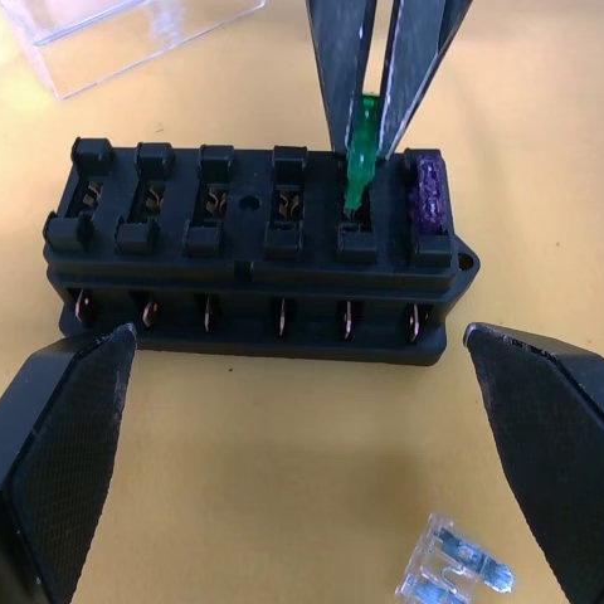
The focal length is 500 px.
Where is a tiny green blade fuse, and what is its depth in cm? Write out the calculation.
Position in the image: (361, 156)
Endpoints: (356, 209), (368, 95)
Span in pixels = √((368 − 356)² + (209 − 95)²) = 115 px
Real span ≈ 2.5 cm
Depth = focal length × real span ÷ span in pixels = 500 × 2.5 ÷ 115 = 10.9 cm
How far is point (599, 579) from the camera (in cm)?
6.4
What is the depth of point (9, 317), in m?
0.14
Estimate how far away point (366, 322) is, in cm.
12.5
